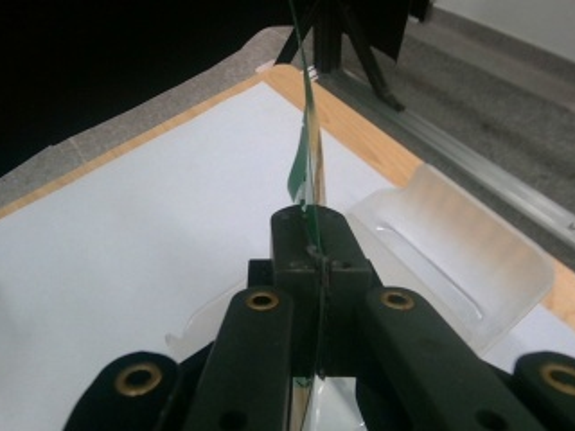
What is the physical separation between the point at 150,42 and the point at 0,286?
991 millimetres

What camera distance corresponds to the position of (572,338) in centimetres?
32.0

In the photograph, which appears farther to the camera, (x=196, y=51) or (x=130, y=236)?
(x=196, y=51)

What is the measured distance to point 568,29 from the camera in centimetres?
135.0

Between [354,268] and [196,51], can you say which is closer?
[354,268]

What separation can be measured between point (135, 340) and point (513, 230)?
0.31 m

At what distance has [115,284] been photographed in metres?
0.37

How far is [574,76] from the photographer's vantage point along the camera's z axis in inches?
55.62

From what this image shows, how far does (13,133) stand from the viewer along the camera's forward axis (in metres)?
1.06

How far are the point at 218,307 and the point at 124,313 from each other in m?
0.11

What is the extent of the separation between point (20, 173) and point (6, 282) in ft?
3.88

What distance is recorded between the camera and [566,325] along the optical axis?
1.071 ft

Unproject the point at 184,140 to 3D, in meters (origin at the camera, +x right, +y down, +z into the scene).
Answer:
(-0.127, -0.092, 0.474)

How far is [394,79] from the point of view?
152.3 centimetres

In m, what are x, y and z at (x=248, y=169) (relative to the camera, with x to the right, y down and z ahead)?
(-0.044, -0.052, 0.443)

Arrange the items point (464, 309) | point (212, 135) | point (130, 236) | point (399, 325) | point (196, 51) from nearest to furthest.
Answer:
point (399, 325) < point (464, 309) < point (130, 236) < point (212, 135) < point (196, 51)

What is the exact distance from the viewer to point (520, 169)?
124.5cm

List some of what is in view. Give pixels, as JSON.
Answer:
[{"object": "clear plastic tray", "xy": [453, 257]}, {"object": "snack packet", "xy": [304, 169]}]
